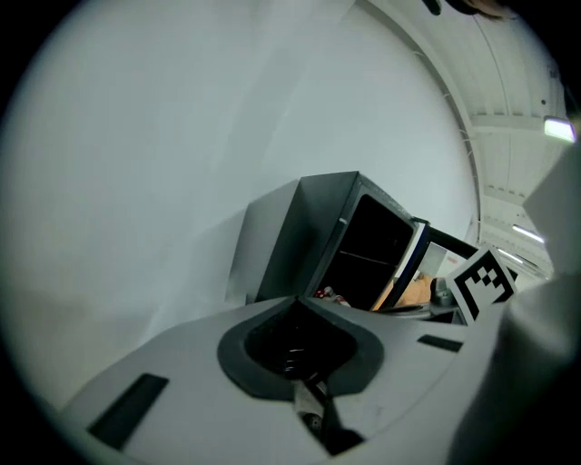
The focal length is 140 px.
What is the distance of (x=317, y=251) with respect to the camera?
330 millimetres

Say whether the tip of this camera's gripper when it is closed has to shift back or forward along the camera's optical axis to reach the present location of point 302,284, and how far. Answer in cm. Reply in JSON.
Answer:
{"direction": "forward", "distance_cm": 24.0}

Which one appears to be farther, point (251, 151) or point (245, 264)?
point (245, 264)

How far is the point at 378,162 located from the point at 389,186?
0.187 m

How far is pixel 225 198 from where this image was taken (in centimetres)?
46.1

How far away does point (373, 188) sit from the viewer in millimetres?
289

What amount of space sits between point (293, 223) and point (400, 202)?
83.2cm

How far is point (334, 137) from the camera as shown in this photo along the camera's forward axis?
0.559 metres

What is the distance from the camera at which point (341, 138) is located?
1.870 ft

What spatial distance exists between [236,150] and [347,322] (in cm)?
54.0

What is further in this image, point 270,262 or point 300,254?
point 270,262

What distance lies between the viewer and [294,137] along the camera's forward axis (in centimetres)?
51.4

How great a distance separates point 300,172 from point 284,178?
0.079 metres

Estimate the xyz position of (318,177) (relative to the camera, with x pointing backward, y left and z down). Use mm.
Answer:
(-433, -80, -176)

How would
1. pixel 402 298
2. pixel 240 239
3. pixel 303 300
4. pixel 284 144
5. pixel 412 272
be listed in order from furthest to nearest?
pixel 402 298 > pixel 240 239 > pixel 284 144 > pixel 412 272 > pixel 303 300

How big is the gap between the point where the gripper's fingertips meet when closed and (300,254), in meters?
0.300

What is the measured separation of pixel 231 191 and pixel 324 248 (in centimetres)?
38.0

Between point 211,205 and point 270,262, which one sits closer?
point 211,205

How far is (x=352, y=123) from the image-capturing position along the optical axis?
55.6cm

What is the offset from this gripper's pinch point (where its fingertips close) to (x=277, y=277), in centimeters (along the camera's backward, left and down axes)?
(-41.6, 7.4, 13.2)

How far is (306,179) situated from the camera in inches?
20.58

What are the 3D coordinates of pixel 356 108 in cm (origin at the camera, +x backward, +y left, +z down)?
(-53.0, -32.1, -63.0)

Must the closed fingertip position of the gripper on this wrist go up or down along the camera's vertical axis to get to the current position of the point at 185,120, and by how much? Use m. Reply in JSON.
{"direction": "up", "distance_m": 0.349}

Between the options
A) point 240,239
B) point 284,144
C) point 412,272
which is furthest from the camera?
point 240,239

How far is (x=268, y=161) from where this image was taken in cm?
51.9

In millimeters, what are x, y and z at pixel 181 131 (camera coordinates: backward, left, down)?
(-256, 301, -267)

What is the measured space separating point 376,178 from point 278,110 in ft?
2.040
